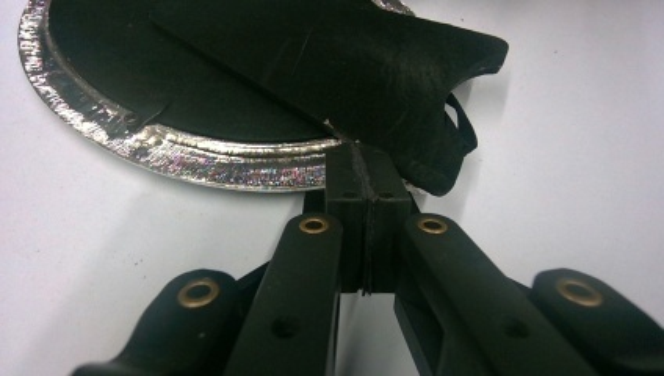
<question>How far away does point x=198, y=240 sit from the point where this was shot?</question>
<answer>4 in</answer>
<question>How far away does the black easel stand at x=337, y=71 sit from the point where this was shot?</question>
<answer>4 in</answer>
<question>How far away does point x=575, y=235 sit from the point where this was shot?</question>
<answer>4 in</answer>
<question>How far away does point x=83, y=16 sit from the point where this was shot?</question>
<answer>5 in</answer>
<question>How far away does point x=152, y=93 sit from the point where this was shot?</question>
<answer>4 in</answer>
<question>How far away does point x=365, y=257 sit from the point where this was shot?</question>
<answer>3 in</answer>
